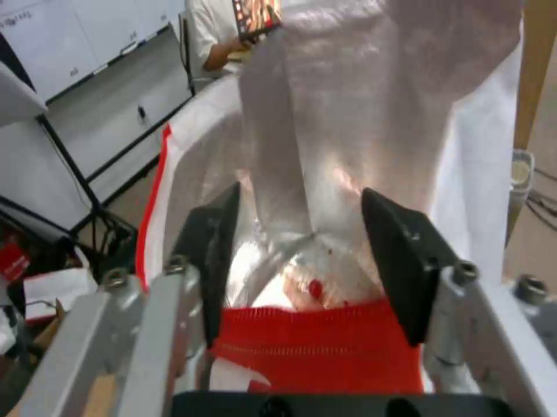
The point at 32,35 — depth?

194 centimetres

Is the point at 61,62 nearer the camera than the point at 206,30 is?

no

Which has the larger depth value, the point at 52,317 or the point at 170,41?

the point at 170,41

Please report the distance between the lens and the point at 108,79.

248 centimetres

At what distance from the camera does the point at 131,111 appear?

269 centimetres

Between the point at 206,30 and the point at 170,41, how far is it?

139 centimetres

